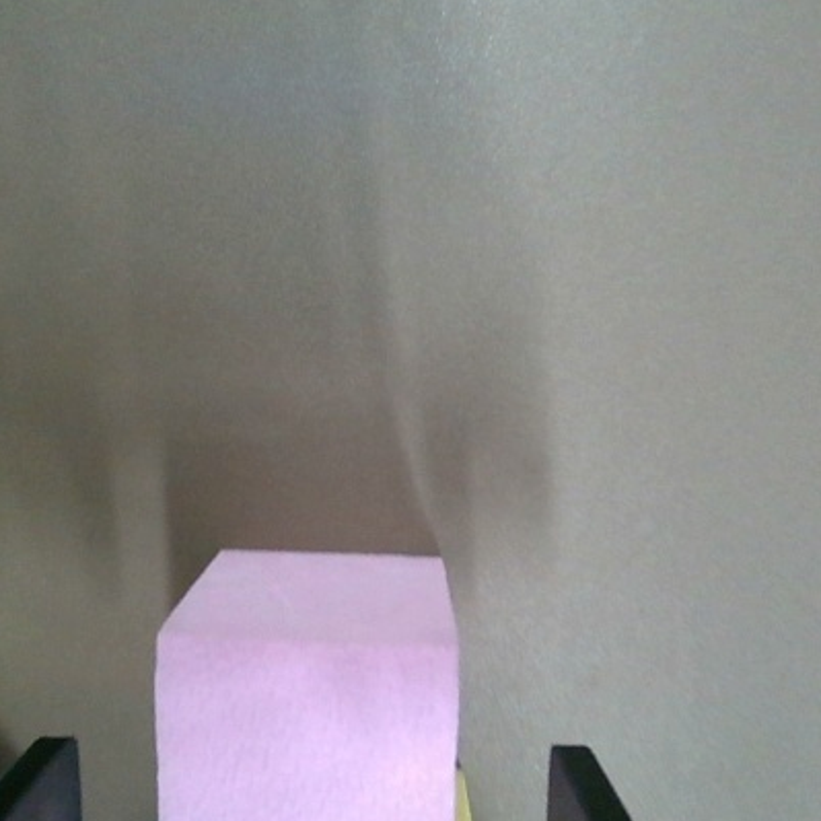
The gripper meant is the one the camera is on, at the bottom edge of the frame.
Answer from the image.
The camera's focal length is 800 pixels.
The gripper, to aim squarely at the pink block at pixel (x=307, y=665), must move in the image up.
